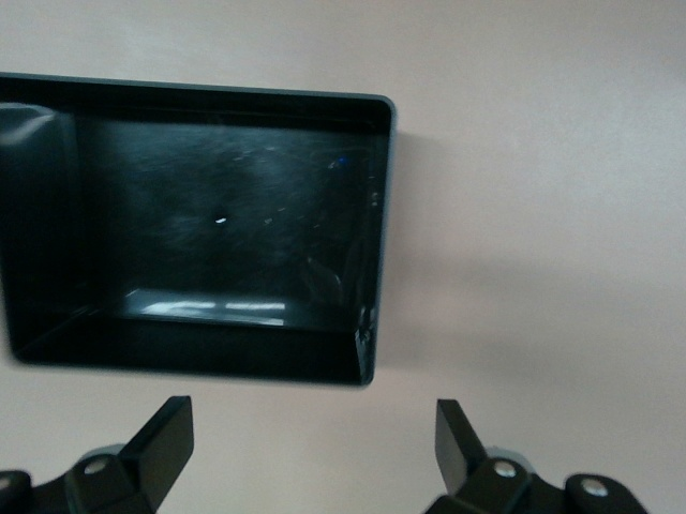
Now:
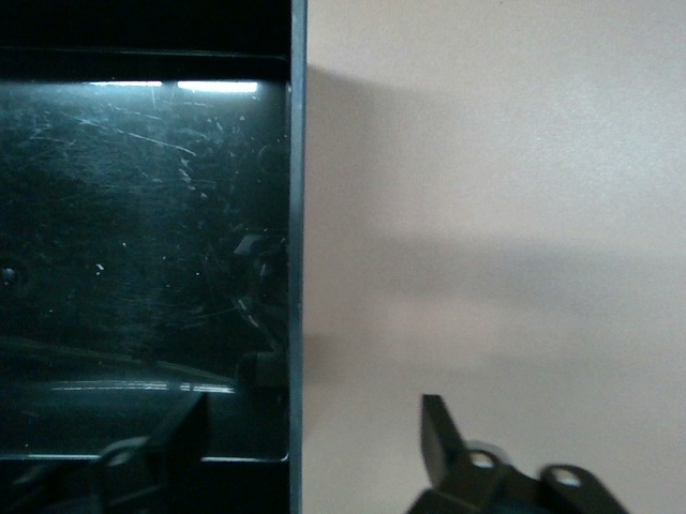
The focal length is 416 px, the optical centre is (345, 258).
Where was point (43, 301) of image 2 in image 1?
[235, 237]
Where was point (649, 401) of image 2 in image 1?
[551, 305]
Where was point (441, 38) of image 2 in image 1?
[444, 112]
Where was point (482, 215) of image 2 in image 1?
[463, 200]
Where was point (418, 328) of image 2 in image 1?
[427, 259]
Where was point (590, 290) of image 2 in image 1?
[519, 242]
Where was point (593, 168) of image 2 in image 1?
[520, 178]
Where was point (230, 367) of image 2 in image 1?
[328, 276]
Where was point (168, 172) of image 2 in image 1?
[306, 174]
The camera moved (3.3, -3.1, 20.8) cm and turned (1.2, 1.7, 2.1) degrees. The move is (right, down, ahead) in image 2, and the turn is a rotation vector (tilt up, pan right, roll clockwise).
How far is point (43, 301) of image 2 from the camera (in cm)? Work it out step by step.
In image 1: (235, 237)
Lens distortion: small
Without the rotation = (235, 237) rotated by (-1.2, -1.7, -2.1) degrees = (221, 250)
Parallax in x = 221 - 43 = 178 px
Pixels from centre = 221 - 345 = -124 px
Depth = (focal length * move right - pixels from centre * move ahead) / parallax = (416 * 3.3 - (-124) * 20.8) / 178 = (1372.8 - (-2579.2)) / 178 = 3952 / 178 = 22.2 cm
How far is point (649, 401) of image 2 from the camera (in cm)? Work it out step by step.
In image 1: (551, 305)
Lens distortion: small
Without the rotation = (551, 305) rotated by (-1.2, -1.7, -2.1) degrees = (538, 306)
Parallax in x = 538 - 649 = -111 px
Pixels from centre = 538 - 345 = 193 px
Depth = (focal length * move right - pixels from centre * move ahead) / parallax = (416 * 3.3 - 193 * 20.8) / (-111) = (1372.8 - 4014.4) / (-111) = -2641.6 / (-111) = 23.8 cm
